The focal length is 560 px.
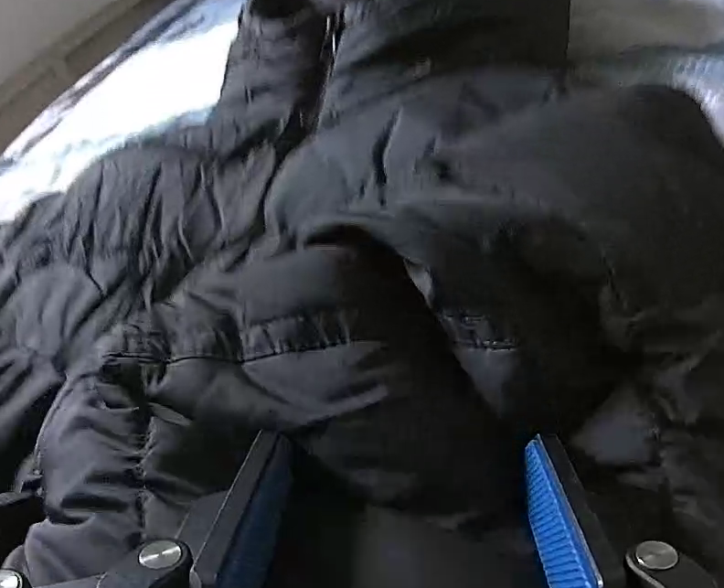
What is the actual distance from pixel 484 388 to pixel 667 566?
53mm

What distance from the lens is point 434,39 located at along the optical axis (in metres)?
0.33

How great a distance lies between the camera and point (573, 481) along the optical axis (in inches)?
3.60

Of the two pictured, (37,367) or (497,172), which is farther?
(37,367)

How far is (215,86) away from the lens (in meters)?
0.60

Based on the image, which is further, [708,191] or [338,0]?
[338,0]

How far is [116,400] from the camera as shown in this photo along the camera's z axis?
0.417 ft

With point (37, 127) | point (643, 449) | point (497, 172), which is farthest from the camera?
point (37, 127)

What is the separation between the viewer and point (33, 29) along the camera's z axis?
4.339 feet

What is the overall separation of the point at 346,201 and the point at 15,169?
2.511 ft

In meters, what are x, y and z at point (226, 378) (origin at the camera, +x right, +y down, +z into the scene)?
(-0.031, 0.019, 0.123)

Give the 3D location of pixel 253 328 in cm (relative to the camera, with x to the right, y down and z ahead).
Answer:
(-2.5, 0.8, 12.7)

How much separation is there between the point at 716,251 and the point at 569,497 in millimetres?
80

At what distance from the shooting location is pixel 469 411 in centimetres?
11.2

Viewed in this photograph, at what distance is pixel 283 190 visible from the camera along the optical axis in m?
0.29

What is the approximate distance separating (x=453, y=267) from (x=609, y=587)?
7.1 centimetres

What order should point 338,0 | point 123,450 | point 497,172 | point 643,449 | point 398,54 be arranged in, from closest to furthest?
point 643,449, point 123,450, point 497,172, point 398,54, point 338,0

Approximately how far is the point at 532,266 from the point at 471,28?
10.23 inches

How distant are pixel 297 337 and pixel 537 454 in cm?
5.6

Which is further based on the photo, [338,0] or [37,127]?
[37,127]

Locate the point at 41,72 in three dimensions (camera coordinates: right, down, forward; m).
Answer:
(-0.960, -0.651, 1.383)

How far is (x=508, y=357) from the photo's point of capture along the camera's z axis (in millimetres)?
109

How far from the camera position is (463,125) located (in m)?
0.24
